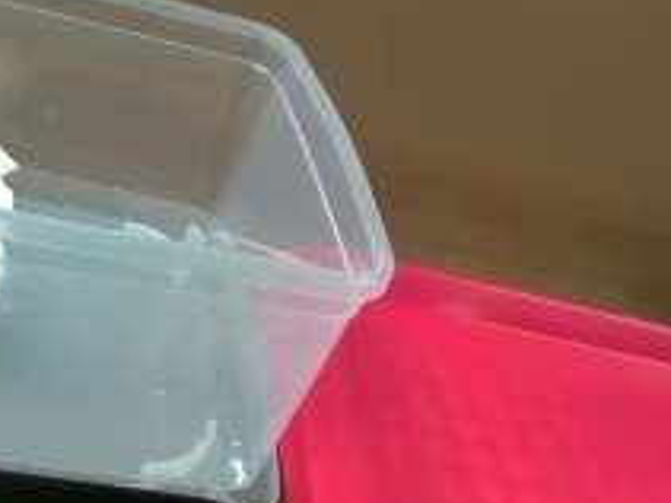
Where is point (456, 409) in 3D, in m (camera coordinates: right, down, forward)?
(0.047, 0.063, 0.429)

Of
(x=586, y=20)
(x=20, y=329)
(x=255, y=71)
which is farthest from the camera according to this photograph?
(x=586, y=20)

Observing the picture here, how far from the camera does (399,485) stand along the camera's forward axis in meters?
0.378

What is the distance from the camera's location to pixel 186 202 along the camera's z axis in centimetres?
45.8

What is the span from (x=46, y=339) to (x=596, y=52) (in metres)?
0.480

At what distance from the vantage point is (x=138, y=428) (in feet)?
1.030

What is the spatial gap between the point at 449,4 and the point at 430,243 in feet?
0.543

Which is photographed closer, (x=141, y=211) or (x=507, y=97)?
(x=141, y=211)

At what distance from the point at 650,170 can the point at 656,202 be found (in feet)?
0.074

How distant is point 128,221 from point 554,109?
34.0 centimetres

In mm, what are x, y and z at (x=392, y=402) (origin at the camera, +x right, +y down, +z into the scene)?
(21, 59, 415)

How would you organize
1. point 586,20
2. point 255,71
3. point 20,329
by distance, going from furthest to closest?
1. point 586,20
2. point 255,71
3. point 20,329

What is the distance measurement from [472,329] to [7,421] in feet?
0.795

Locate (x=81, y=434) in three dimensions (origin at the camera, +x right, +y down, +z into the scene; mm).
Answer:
(-78, 56, 312)

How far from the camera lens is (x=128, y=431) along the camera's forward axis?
1.031ft

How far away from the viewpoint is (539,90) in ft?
2.211

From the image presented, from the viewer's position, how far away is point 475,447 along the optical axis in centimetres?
41.2

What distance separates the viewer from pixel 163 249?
0.860ft

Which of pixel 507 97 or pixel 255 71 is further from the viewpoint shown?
pixel 507 97

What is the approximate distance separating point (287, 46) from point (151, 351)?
165mm

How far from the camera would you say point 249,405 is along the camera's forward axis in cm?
31.5

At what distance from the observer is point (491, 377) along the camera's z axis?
457 millimetres
